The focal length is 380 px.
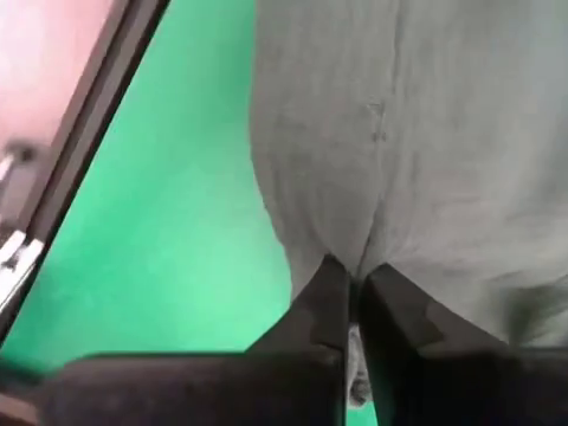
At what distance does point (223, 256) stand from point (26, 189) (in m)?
0.134

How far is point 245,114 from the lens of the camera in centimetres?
23.9

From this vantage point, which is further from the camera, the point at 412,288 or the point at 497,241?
the point at 497,241

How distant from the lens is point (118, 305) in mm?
294

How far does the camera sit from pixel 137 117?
0.240m

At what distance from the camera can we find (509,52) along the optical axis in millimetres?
189

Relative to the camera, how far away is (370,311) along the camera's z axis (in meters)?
0.083

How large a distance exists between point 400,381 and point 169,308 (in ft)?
0.838

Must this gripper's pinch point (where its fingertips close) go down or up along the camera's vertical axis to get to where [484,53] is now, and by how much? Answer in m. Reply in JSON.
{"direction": "up", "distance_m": 0.099}

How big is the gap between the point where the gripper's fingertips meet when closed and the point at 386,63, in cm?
11.7

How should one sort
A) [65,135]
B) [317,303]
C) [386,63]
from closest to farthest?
[317,303] < [386,63] < [65,135]

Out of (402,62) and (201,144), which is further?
(201,144)

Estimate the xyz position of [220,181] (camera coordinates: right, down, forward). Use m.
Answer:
(-0.041, -0.021, 0.257)

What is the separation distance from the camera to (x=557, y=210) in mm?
218

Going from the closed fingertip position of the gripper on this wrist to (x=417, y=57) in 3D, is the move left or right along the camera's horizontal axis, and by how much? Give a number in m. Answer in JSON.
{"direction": "right", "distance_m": 0.046}

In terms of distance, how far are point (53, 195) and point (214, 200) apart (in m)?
0.104

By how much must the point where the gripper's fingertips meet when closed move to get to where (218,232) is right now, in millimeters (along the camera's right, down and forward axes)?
(-63, -5, 163)

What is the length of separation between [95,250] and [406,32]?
0.787 feet

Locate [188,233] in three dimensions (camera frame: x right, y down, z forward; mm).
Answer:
(-65, 14, 271)

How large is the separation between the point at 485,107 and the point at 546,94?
0.037 m

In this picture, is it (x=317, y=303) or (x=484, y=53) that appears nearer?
(x=317, y=303)

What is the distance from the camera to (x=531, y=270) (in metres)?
0.226

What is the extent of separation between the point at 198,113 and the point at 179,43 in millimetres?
40

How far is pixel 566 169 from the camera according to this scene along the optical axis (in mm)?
211

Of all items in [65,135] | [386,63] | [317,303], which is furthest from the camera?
[65,135]

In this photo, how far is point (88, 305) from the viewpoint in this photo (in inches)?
11.56

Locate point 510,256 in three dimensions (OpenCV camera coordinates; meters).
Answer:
(0.138, 0.026, 0.224)
